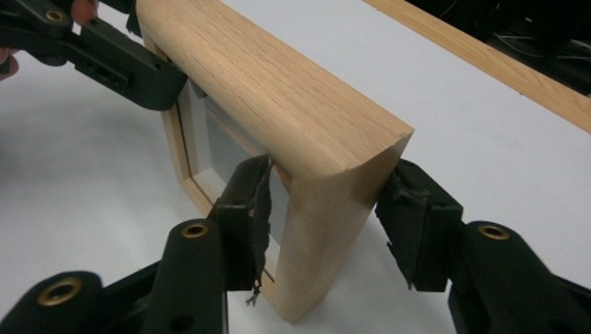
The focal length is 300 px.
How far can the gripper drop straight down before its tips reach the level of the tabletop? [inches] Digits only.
3.3
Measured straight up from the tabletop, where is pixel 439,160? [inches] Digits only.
0.0
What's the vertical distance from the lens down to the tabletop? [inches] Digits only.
7.0
